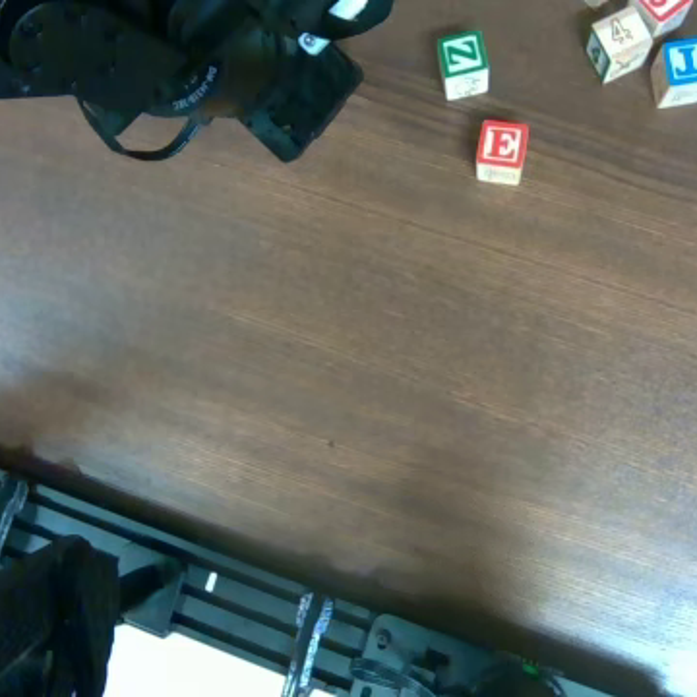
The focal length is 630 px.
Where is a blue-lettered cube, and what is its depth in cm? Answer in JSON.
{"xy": [682, 70], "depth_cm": 40.5}
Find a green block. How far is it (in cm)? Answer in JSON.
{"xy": [463, 55], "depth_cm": 42.2}
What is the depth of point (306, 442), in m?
0.44
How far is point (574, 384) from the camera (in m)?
0.42
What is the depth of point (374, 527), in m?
0.42
